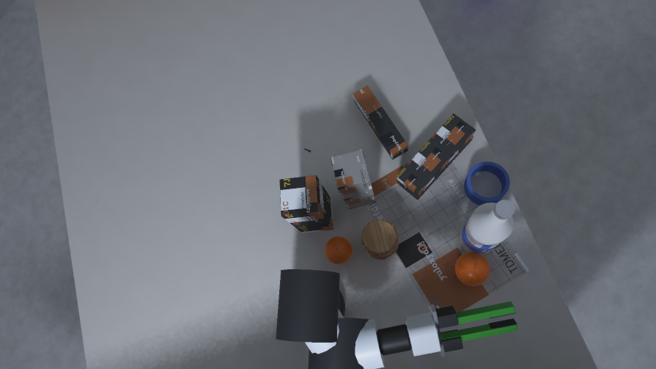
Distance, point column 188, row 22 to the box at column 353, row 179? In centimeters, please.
Close to 77.2 cm.
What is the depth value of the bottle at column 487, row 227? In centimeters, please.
Roughly 81.3 cm from the viewpoint.
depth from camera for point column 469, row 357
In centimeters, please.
I'd say 96.3 cm.
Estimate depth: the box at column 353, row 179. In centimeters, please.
About 90.8 cm from the camera.
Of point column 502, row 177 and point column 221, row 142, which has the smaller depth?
Point column 502, row 177 is nearer the lens.
